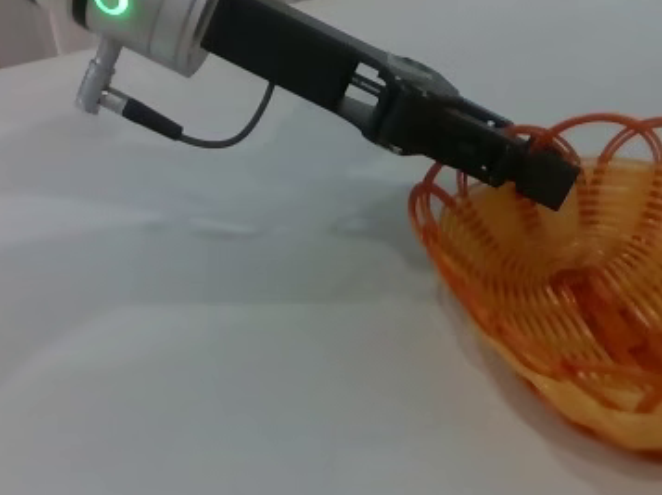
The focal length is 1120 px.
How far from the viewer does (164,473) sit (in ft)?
1.142

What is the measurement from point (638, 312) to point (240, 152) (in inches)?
9.08

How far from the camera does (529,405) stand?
0.358 m

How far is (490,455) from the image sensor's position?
33.9 centimetres

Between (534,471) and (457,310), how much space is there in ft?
0.304

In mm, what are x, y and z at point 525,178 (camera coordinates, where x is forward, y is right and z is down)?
(401, 69, -24)

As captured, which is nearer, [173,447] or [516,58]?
[173,447]

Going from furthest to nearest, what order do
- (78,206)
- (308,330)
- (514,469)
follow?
(78,206) > (308,330) > (514,469)

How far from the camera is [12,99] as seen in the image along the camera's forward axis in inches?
25.92

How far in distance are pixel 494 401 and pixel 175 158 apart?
0.836ft

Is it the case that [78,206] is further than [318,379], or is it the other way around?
[78,206]

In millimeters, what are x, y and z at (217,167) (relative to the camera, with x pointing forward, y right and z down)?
(543, -55, -39)

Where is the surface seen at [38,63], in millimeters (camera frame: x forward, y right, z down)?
(709, -184, -115)

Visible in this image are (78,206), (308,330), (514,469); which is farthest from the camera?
(78,206)

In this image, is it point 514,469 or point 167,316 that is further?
point 167,316

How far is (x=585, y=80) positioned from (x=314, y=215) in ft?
0.604

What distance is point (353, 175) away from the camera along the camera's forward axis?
1.708ft

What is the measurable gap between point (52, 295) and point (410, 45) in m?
0.296

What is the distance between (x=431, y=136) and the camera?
394 millimetres

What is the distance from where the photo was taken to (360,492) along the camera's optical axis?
330 mm

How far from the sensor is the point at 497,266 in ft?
1.381

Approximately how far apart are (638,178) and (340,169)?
14.9cm

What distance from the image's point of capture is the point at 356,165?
52.8cm
